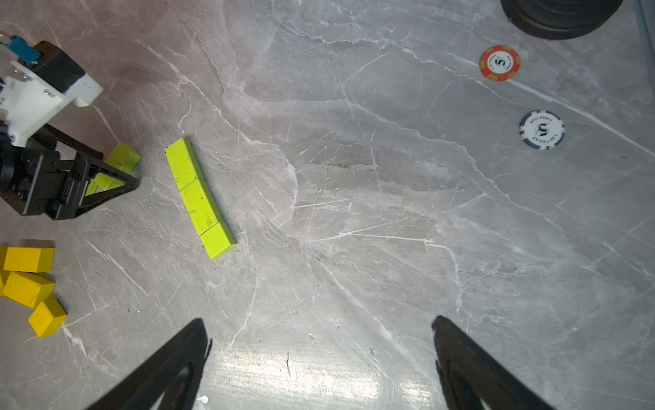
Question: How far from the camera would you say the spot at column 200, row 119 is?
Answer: 0.321m.

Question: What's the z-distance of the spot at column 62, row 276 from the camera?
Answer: 0.316m.

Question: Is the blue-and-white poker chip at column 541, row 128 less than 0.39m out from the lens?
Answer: Yes.

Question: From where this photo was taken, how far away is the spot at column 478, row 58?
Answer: 0.269m.

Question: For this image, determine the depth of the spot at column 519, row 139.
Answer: 0.246m.

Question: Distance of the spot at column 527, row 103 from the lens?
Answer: 0.251m.

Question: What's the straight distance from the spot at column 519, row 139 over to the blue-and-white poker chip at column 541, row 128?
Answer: 0.022m.

